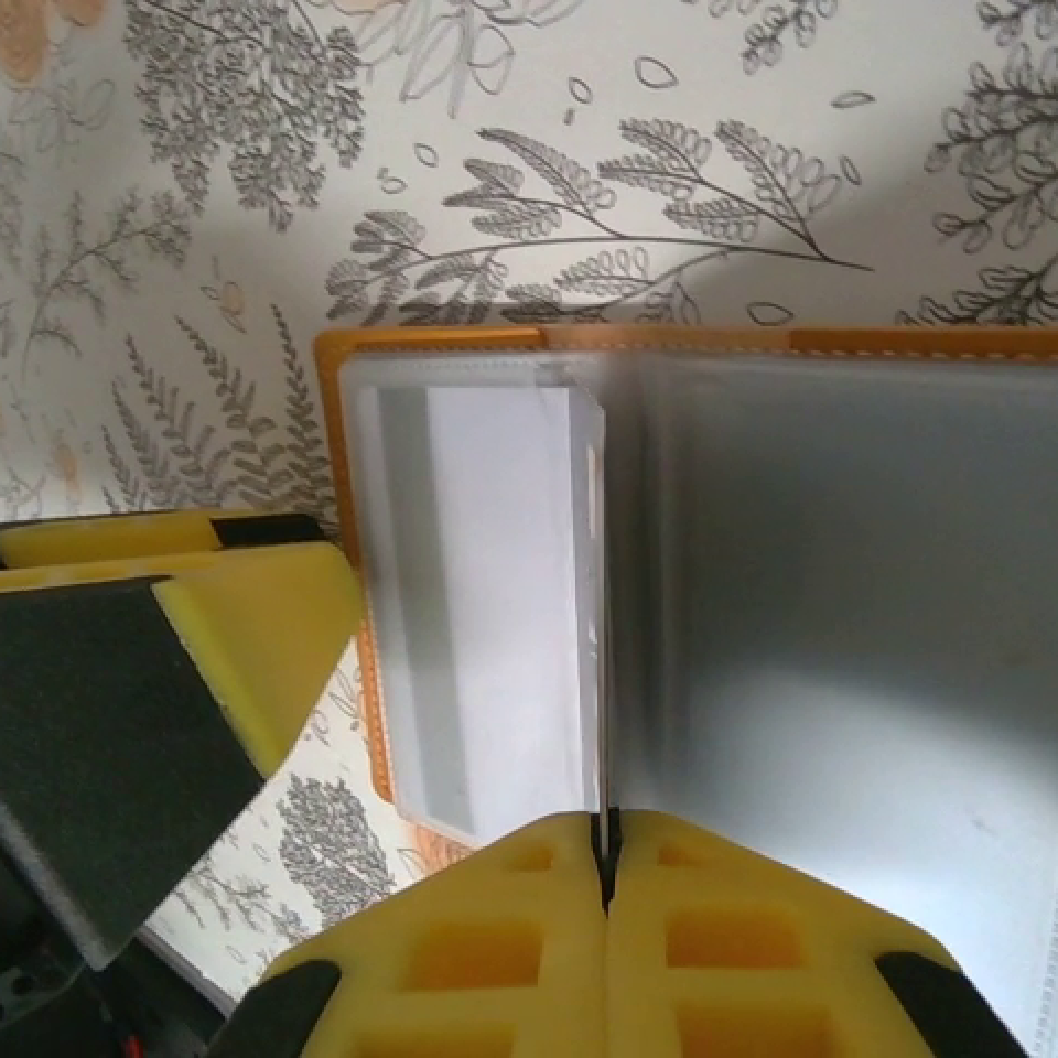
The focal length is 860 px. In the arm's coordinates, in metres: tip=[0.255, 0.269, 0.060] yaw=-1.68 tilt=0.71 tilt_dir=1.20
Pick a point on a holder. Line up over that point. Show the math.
Holder: pixel (876, 347)
Spot straight below the gripper: (781, 716)
Offset right in the picture ~ 0.008 m
Offset up in the picture ~ 0.051 m
Picture right, in the arm's axes = (cos(yaw), sin(yaw)) = (cos(-1.68), sin(-1.68)) = (-0.109, -0.994)
Picture up, in the arm's axes = (-sin(yaw), cos(yaw)) = (0.994, -0.109)
Move = offset right * picture right + offset up * picture up = 0.008 * (-0.109, -0.994) + 0.051 * (0.994, -0.109) = (0.050, -0.014) m
New position = tip + move = (0.255, 0.269) + (0.050, -0.014) = (0.305, 0.255) m
Length of the move = sqrt(0.050**2 + (-0.014)**2) = 0.052 m
Lined up before the move (within 0.02 m)? 0.052 >= 0.02, so no
